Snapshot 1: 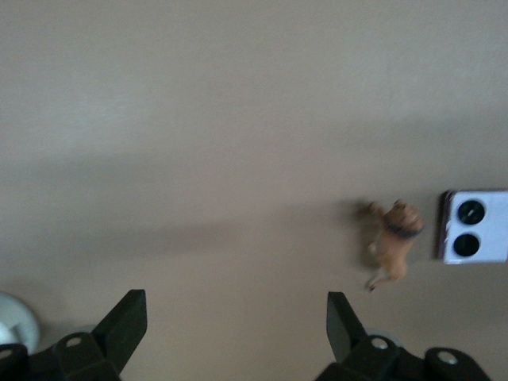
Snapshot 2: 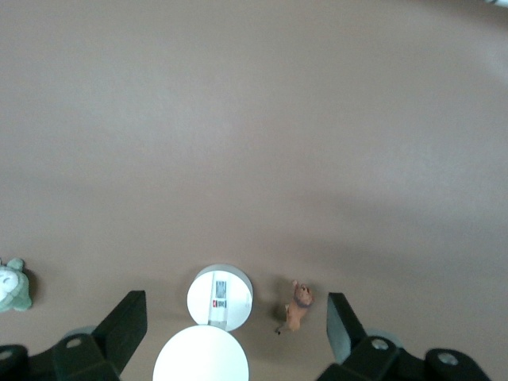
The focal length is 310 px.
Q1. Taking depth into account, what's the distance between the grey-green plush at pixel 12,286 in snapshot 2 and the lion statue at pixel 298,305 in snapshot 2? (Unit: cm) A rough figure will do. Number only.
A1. 51

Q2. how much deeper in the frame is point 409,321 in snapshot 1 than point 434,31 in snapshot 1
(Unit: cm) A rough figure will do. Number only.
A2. 8

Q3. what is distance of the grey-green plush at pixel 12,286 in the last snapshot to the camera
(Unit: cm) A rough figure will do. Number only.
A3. 54

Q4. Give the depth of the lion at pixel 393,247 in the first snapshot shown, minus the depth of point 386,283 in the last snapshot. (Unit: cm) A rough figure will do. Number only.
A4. -26

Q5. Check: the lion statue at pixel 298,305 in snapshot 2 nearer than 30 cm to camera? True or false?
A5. False.

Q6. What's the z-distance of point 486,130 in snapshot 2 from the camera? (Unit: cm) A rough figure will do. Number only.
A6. 54

